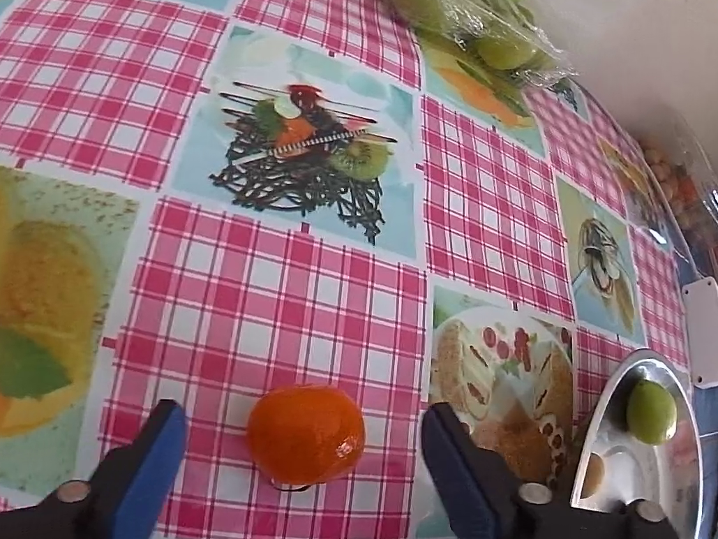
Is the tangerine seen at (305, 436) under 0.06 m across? yes
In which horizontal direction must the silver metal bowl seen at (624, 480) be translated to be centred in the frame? left
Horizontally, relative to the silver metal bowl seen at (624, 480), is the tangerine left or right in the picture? left
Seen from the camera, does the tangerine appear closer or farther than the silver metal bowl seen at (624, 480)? closer
